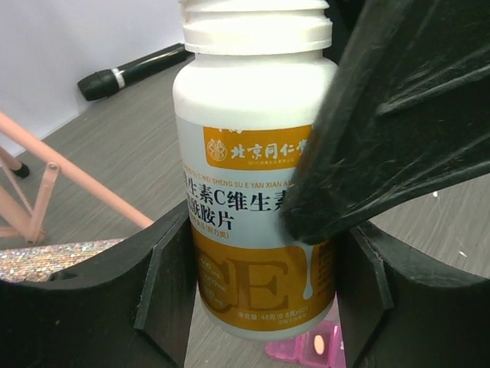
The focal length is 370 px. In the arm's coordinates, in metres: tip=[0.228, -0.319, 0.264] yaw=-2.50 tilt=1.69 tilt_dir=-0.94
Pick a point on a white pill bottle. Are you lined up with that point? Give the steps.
White pill bottle: at (250, 87)
Going straight down, the gripper lands: below the image
Offset right in the image ≈ 0.005 m
Offset up in the image ≈ -0.021 m (measured parallel to the ground, though from here the point appears above the landing spot)
Image right, in the arm's axes = (cos(yaw), sin(yaw)) = (cos(-2.50), sin(-2.50)) = (-0.801, -0.598)
Image up, in the arm's axes = (-sin(yaw), cos(yaw)) = (0.598, -0.801)
Move = offset right × image right + offset up × image up = 0.005 × (-0.801, -0.598) + (-0.021) × (0.598, -0.801) = (-0.017, 0.014) m
Target = tip + move = (0.228, -0.319) + (-0.017, 0.014) = (0.211, -0.305) m
Length of the move = √((-0.017)² + 0.014²) = 0.022 m
Lined up (within 0.02 m)? 0.022 ≥ 0.02, so no
